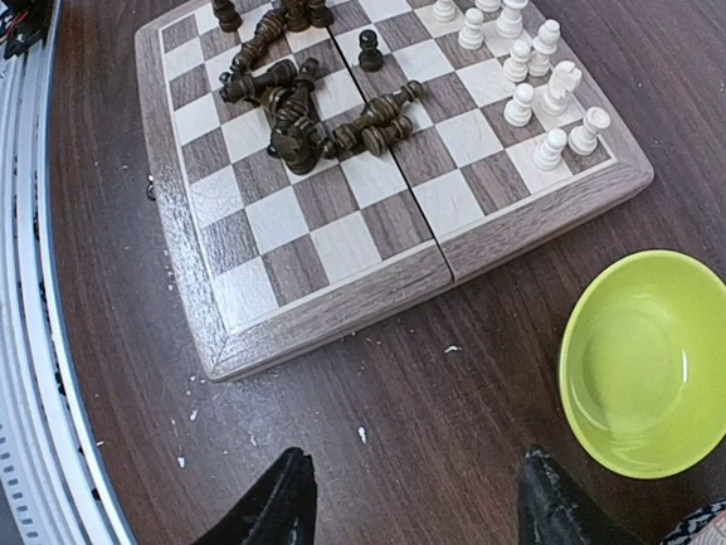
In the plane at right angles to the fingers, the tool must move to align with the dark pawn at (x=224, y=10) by 0.13 m left and 0.13 m up.
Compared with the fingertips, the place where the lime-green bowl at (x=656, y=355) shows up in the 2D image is higher.
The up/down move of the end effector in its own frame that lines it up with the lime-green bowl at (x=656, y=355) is 0.06 m down.
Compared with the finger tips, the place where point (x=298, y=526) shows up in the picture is lower.
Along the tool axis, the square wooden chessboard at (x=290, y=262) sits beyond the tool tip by 0.13 m.
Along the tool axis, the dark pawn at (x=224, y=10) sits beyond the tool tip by 0.23 m.
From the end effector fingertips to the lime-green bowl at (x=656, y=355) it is 0.18 m.
